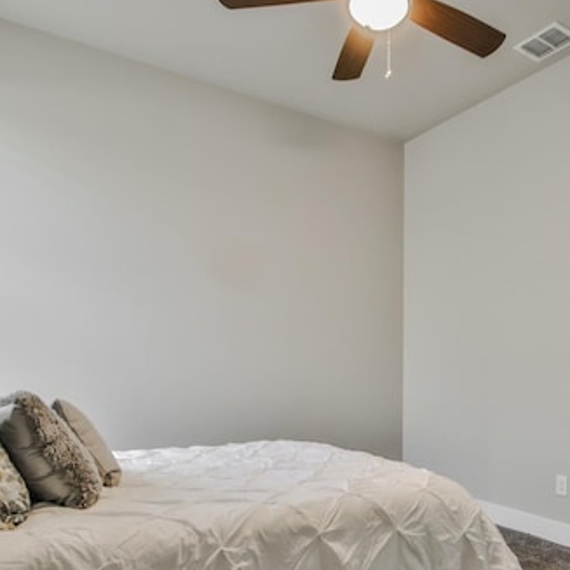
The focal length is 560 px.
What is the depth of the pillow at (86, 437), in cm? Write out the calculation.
Opposite edges: (62, 399), (119, 485)
Actual size ≈ 36.7 cm
Apparent size = √((119 - 62)² + (485 - 399)²) = 103 px
Depth = focal length × actual size / apparent size = 560 × 36.7 / 103 = 199.5 cm
